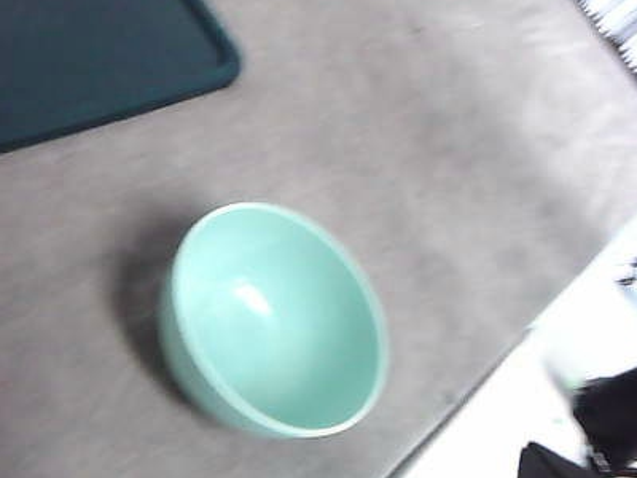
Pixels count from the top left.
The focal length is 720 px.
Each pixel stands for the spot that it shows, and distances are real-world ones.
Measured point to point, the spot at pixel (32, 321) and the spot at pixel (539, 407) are 35 cm apart.
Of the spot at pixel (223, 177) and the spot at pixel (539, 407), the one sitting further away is the spot at pixel (539, 407).
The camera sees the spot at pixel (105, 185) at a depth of 39 cm.
